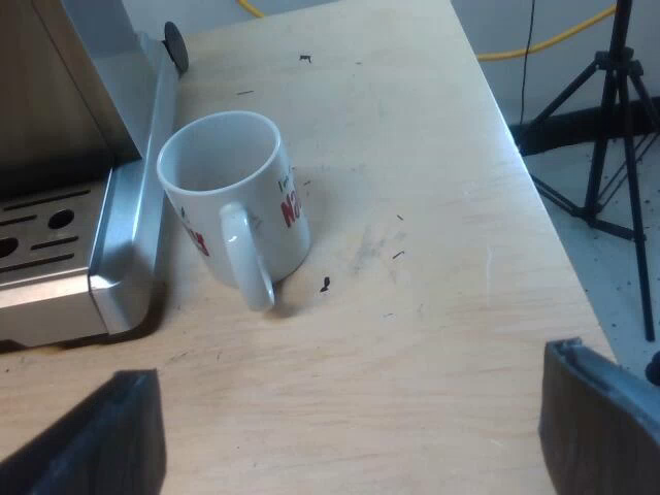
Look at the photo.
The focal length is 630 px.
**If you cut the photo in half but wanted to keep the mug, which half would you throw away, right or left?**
Right

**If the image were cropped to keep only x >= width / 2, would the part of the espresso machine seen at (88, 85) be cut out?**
Yes

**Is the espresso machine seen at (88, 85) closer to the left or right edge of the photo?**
Left

